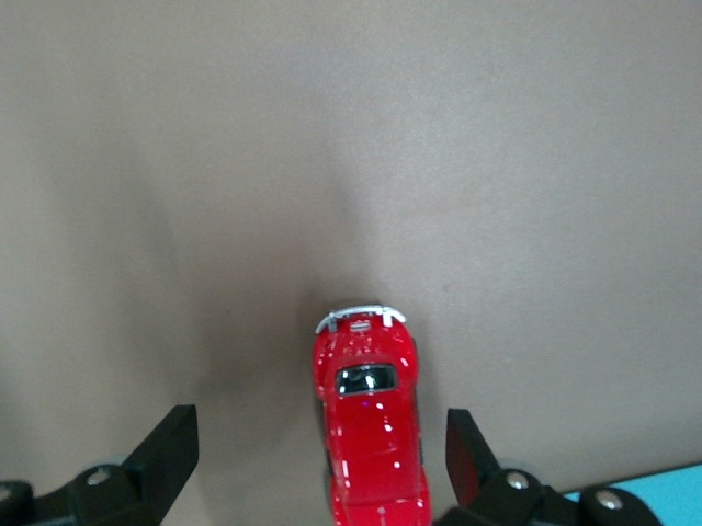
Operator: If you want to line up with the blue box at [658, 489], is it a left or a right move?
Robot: Horizontally, the blue box at [658, 489] is offset from the gripper to the right.
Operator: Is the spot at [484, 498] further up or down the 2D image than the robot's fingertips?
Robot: In the 2D image, the spot at [484, 498] appears further down.
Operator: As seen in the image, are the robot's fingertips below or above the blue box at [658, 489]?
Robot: The robot's fingertips appear above the blue box at [658, 489] in the image.
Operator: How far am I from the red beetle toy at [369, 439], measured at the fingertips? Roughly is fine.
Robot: The red beetle toy at [369, 439] is located 2 centimeters from the end effector's fingertips.
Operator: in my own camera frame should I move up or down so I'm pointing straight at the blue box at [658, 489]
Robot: In this camera frame, the fingers aim at the blue box at [658, 489] once they move down.
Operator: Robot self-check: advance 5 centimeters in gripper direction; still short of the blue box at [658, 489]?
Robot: No
